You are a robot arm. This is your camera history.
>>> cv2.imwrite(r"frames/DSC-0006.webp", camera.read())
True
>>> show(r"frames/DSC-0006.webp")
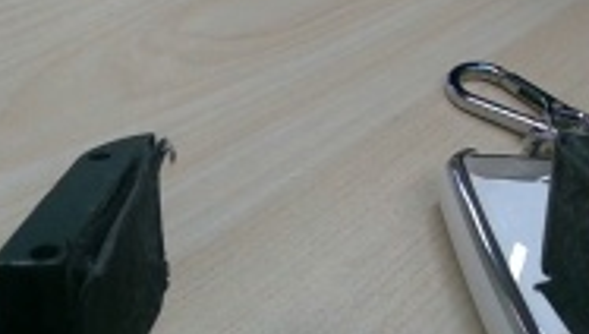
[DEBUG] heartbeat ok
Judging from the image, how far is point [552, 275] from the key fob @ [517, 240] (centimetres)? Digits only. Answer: 4.7
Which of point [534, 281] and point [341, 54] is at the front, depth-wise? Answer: point [534, 281]
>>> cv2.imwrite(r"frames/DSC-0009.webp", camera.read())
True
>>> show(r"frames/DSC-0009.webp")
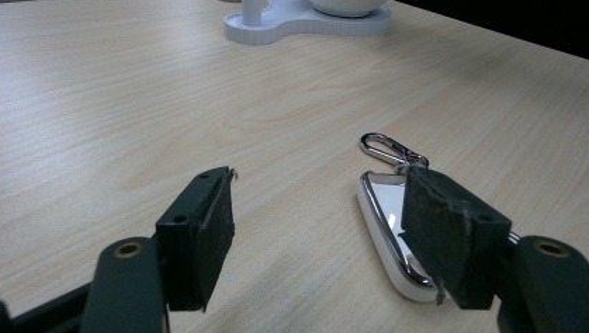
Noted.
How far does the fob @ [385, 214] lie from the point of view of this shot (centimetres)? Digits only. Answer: 14.3
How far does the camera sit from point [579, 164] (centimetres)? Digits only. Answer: 21.9
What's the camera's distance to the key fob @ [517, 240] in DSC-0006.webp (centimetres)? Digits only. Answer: 14.5
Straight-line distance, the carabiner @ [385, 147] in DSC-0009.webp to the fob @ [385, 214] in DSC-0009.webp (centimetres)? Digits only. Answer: 7.6
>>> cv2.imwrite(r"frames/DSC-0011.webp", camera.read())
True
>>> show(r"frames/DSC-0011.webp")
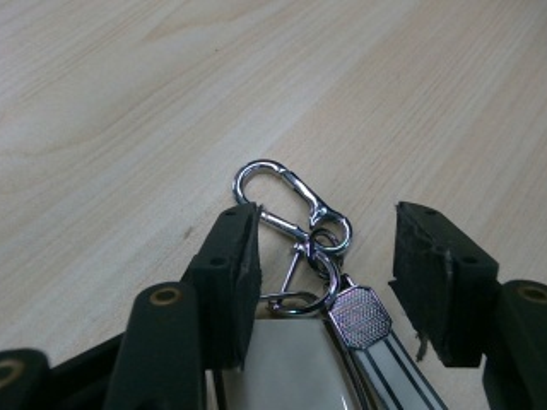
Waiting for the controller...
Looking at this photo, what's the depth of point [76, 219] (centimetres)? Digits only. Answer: 12.5
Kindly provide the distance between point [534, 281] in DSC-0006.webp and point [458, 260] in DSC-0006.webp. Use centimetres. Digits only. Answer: 1.9
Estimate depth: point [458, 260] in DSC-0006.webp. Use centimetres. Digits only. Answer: 15.2
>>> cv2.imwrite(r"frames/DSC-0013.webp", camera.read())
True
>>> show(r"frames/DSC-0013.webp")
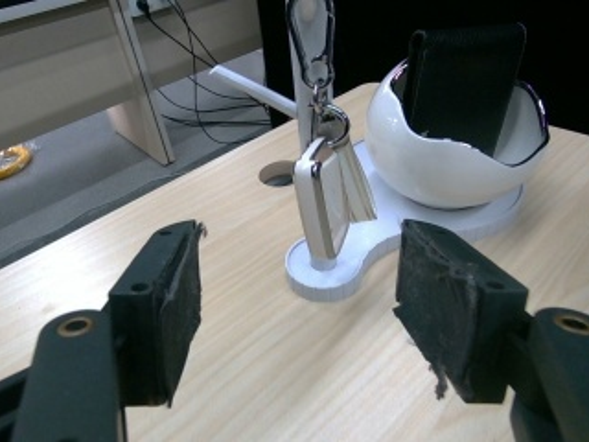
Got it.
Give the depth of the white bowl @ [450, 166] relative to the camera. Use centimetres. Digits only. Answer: 27.9
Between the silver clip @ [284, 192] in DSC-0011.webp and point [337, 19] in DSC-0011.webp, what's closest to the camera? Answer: silver clip @ [284, 192] in DSC-0011.webp
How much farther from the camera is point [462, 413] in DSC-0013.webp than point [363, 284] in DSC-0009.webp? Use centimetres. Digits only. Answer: 9.6
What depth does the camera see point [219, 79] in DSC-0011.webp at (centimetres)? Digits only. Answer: 14.4
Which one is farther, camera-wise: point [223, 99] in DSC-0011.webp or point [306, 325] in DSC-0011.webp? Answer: point [223, 99] in DSC-0011.webp
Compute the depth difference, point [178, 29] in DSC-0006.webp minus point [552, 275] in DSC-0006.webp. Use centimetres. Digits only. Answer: 11.3
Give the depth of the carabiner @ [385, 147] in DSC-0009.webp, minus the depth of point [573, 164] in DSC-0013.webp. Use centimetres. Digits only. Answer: -17.7
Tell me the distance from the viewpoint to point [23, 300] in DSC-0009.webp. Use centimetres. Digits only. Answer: 11.0
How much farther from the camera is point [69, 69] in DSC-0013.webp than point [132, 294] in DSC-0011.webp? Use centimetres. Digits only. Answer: 110.9
